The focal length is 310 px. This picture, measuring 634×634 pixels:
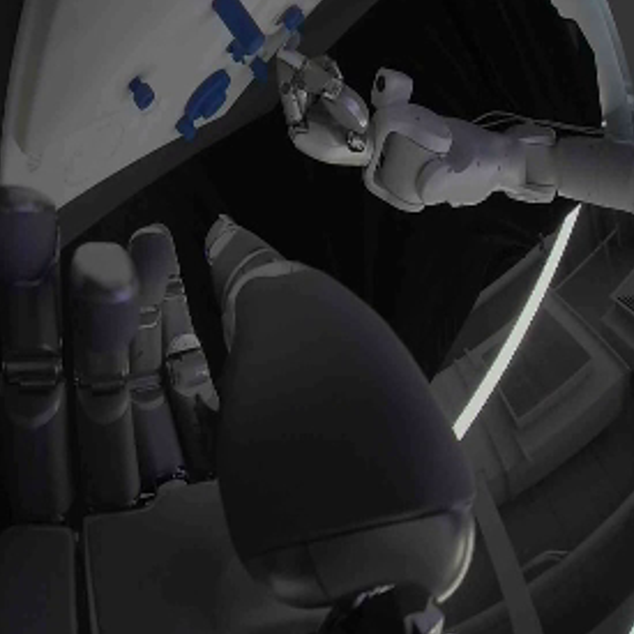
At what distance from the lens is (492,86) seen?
110.7 cm

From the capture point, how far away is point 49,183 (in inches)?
6.50

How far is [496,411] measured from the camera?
2344 mm

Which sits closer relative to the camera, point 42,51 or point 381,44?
point 42,51

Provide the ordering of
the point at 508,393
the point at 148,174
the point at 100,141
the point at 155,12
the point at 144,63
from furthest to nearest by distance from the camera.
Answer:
the point at 508,393
the point at 148,174
the point at 100,141
the point at 144,63
the point at 155,12

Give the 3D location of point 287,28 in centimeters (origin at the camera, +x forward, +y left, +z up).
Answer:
(27.7, 1.9, 24.6)

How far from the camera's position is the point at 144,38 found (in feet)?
0.40

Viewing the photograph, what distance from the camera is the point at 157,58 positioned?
149 mm

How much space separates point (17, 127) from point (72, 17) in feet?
0.21

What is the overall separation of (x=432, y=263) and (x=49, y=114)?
1.35 meters

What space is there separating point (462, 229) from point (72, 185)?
1.38 metres

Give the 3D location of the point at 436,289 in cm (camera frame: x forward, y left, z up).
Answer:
(135.4, -53.5, 9.2)

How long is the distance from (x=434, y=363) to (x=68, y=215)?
1.55 m

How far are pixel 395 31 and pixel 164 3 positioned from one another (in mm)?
1111

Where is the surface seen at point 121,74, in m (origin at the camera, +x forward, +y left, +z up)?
(0.129, 0.105, 0.111)

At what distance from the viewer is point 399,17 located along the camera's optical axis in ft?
2.97

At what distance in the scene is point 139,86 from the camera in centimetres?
14.7

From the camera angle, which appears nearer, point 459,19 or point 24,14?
point 24,14

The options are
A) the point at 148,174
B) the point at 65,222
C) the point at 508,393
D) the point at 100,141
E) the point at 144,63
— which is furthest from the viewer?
the point at 508,393

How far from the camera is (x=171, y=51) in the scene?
0.510ft

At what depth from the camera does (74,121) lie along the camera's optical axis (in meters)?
0.12

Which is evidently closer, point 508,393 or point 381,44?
point 381,44

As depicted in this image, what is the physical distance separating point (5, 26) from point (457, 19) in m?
1.43
